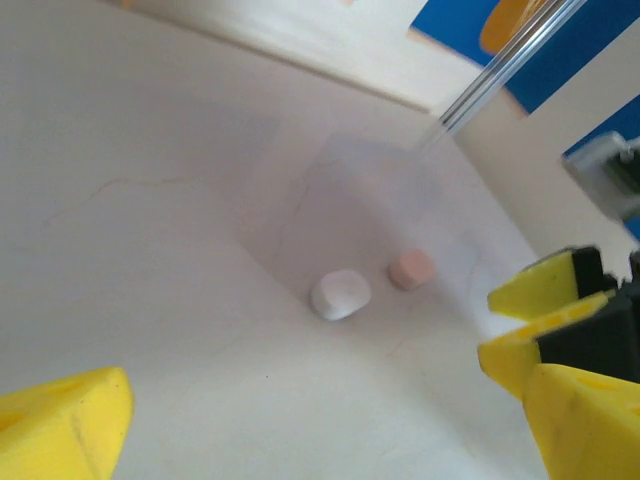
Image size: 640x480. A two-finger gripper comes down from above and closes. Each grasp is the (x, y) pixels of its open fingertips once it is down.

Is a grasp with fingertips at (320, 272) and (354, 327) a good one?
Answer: Yes

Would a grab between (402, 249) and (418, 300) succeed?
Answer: Yes

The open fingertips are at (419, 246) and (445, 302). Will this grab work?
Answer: No

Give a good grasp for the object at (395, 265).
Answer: [[392, 252], [424, 294]]

